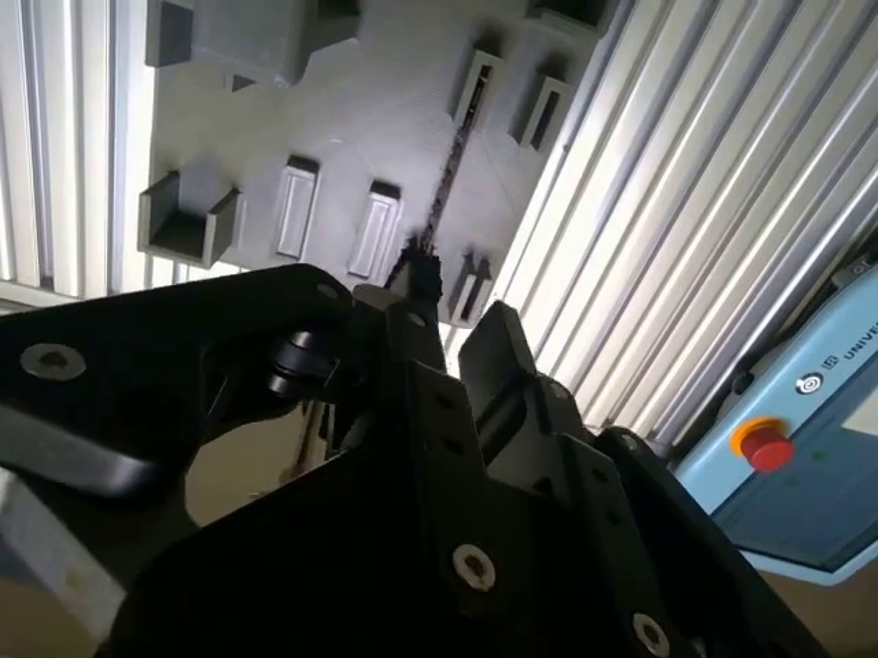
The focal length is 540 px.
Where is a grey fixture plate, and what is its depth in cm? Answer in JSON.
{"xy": [371, 108], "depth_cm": 28.4}
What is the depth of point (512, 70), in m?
0.275
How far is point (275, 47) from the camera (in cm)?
14.7
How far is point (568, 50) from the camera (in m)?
0.271
